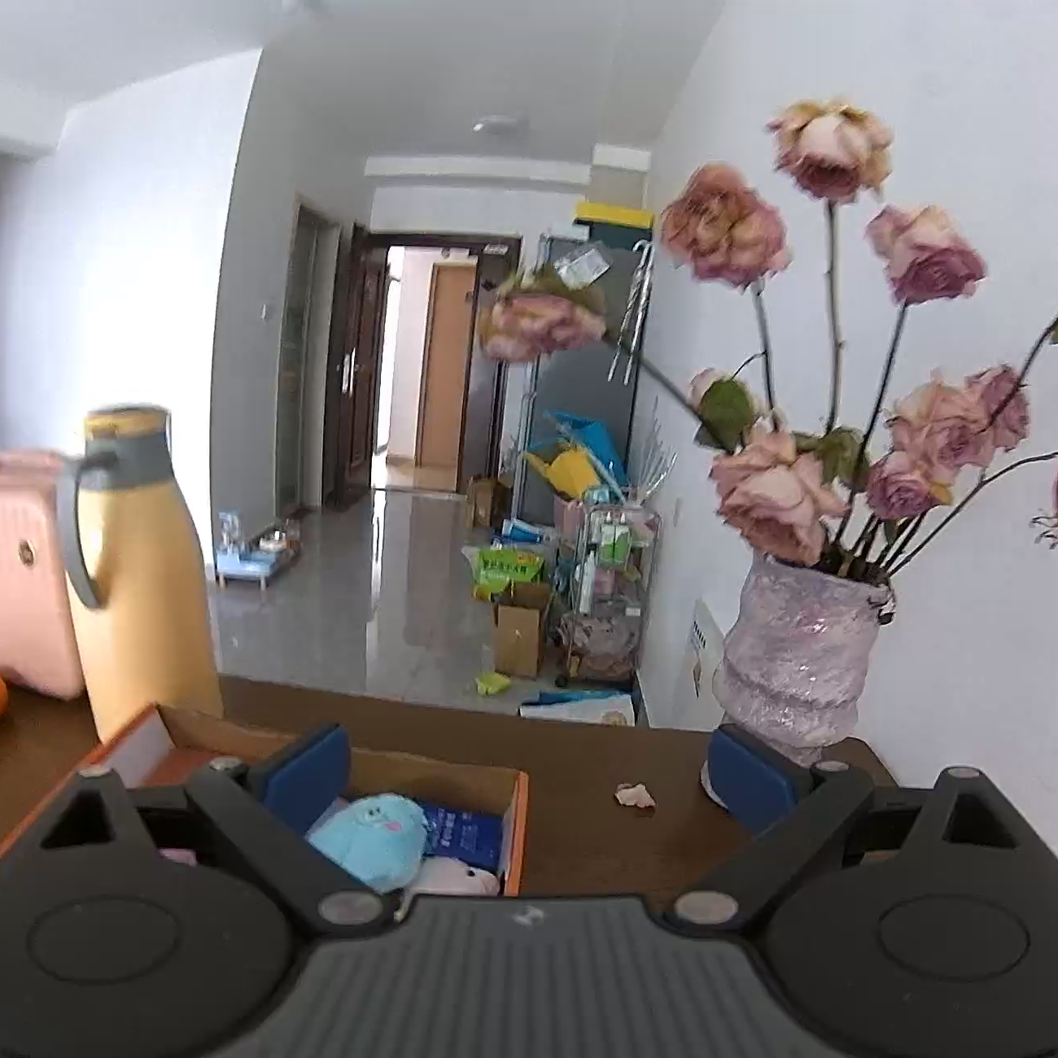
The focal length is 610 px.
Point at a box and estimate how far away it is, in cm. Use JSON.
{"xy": [522, 608], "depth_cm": 220.3}
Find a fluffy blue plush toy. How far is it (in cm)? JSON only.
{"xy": [373, 839], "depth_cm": 35.8}
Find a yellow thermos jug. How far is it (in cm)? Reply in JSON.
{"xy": [129, 541], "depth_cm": 41.7}
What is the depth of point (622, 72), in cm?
200.0
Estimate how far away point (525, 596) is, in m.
2.363
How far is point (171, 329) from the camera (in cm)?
230.1
